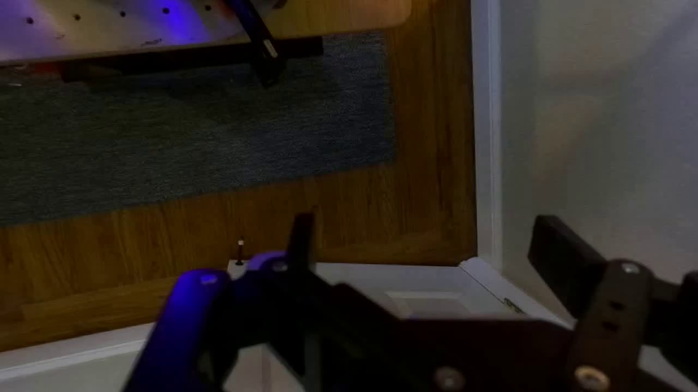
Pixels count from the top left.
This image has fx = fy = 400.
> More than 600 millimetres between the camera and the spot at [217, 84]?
yes
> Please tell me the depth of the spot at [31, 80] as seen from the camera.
1067 millimetres
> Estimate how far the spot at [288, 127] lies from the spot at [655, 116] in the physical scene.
919 millimetres
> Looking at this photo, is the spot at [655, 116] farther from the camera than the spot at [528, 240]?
no
